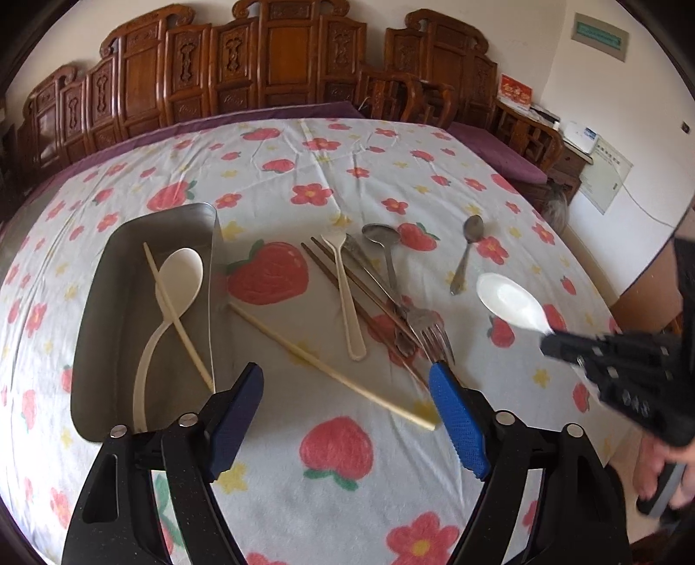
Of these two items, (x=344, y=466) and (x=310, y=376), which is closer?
(x=344, y=466)

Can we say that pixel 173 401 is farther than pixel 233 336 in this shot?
No

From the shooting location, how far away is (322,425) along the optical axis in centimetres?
17.0

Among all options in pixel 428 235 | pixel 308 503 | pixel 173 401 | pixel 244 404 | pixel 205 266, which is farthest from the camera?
pixel 428 235

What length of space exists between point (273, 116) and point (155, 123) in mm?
608

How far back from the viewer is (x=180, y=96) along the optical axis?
2.488 feet

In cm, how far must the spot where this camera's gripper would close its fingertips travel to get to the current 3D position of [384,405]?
7.5

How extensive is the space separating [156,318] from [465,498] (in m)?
0.297

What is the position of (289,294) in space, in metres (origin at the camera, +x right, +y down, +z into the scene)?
(-0.051, -0.001, 0.231)

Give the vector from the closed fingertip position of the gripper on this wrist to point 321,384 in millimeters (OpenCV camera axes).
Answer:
(-19, 30, 58)

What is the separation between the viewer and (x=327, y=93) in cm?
96.2

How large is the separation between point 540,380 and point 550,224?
1.636 m

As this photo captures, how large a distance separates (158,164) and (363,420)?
1.781ft

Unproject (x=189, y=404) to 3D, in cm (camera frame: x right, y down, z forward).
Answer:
(-11.7, 8.1, 16.2)

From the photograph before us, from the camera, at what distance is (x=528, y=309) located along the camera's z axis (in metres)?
0.176

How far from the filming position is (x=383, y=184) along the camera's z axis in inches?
14.31

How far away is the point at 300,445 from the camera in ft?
0.523

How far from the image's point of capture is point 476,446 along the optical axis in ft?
0.214

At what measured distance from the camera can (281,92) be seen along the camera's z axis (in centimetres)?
90.6

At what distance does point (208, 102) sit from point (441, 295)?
124.8cm

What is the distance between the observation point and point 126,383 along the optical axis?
0.517 ft

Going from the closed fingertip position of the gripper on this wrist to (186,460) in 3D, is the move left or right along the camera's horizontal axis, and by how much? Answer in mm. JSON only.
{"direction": "left", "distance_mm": 43}

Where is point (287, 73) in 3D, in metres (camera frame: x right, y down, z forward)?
(-0.260, -0.976, 0.848)

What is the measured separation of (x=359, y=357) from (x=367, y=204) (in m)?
0.205

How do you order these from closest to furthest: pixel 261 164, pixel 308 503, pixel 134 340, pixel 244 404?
pixel 244 404
pixel 308 503
pixel 134 340
pixel 261 164

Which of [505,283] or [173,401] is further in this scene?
[505,283]

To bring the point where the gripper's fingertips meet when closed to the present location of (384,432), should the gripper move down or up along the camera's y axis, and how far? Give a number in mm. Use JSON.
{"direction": "down", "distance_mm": 62}
